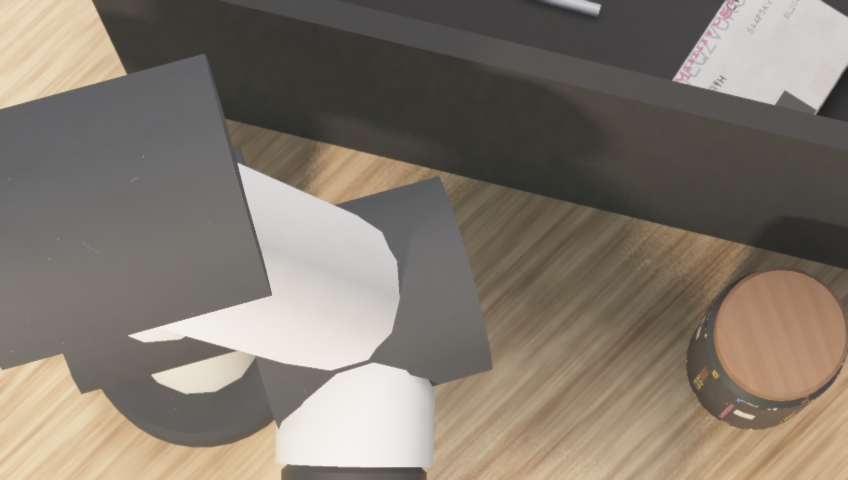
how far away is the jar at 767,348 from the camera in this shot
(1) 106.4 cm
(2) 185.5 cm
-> 1
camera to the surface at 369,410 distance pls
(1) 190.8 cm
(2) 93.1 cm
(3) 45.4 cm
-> 2
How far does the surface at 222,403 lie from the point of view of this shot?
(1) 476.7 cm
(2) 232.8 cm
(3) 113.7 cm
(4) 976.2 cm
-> 3
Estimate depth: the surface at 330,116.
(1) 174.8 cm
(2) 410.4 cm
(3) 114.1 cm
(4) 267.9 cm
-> 3
